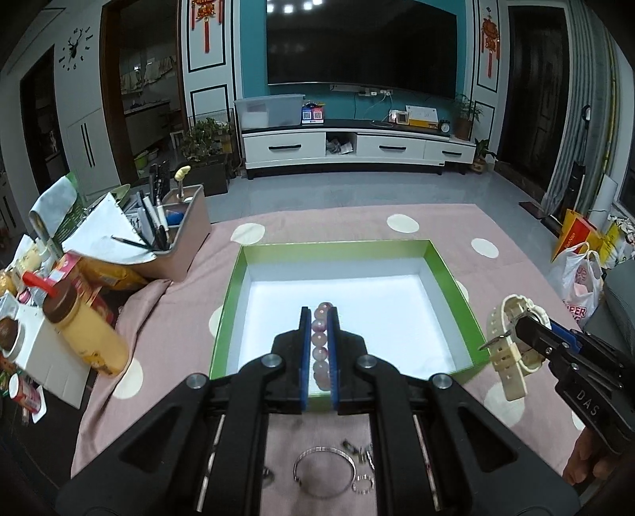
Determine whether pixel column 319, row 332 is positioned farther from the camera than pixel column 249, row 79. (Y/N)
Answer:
N
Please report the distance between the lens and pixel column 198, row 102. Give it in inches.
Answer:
Looks like 60.5 inches.
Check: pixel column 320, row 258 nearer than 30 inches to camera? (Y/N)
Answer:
Y
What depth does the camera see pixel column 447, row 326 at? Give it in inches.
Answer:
I'd say 10.9 inches.
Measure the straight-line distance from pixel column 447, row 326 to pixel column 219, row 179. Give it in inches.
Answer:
approx 64.6 inches
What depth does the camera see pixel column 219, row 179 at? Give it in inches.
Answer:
Somewhere near 60.9 inches.
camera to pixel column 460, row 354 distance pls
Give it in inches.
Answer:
9.4 inches, roughly.
